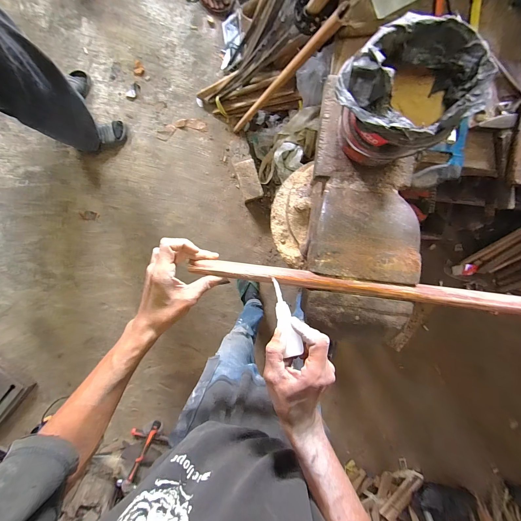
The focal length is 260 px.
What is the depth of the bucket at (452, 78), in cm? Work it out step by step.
Edge pixels: (335, 85), (492, 85)
True size ≈ 18.9 cm
Size in pixels = 492 - 335 = 157 px
Depth = focal length · true size / size in pixels = 260 · 18.9 / 157 = 31.3 cm
